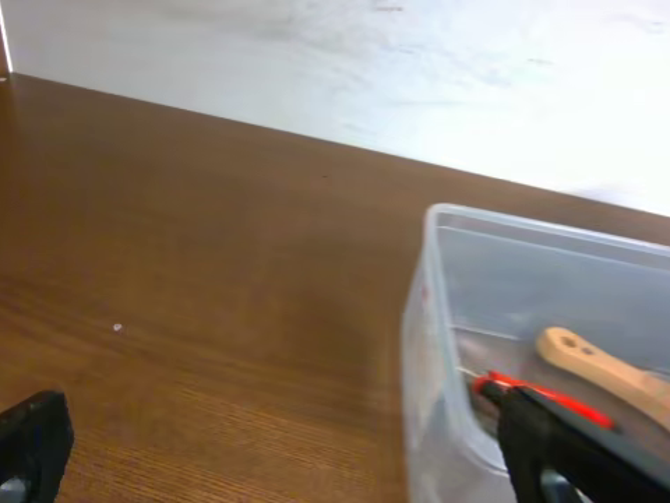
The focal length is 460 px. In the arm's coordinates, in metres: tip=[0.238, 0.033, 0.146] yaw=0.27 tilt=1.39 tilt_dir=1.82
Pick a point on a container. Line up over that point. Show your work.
Container: pixel (518, 274)
Going straight down, the gripper lands: below the picture
Gap right in the picture ≈ 0.177 m
Gap up in the picture ≈ 0.193 m
Picture right, in the arm's axes = (cos(yaw), sin(yaw)) = (cos(0.27), sin(0.27)) = (0.964, 0.267)
Picture up, in the arm's axes = (-sin(yaw), cos(yaw)) = (-0.267, 0.964)
Move = gap right * picture right + gap up * picture up = 0.177 * (0.964, 0.267) + 0.193 * (-0.267, 0.964) = (0.119, 0.233) m
Goal = tip + move = (0.238, 0.033) + (0.119, 0.233) = (0.357, 0.266) m
Distance to move = sqrt(0.119^2 + 0.233^2) = 0.262 m
Already lined up (within 0.02 m)? 0.262 >= 0.02, so no
